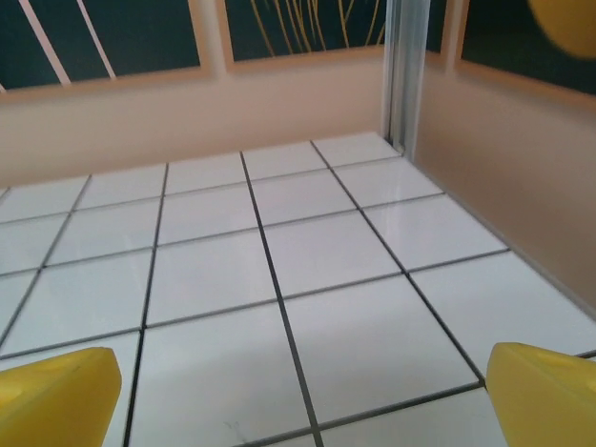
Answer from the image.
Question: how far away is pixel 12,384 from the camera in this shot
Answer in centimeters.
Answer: About 7.1 centimeters from the camera.

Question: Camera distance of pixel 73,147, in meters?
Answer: Roughly 0.493 meters from the viewpoint.

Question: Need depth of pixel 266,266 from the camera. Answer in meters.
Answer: 0.315 meters from the camera.

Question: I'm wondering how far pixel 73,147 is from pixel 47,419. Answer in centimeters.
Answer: Roughly 51.3 centimeters.

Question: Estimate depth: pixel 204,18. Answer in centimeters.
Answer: 45.8 centimeters or so.

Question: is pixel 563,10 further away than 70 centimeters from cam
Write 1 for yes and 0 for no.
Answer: 0

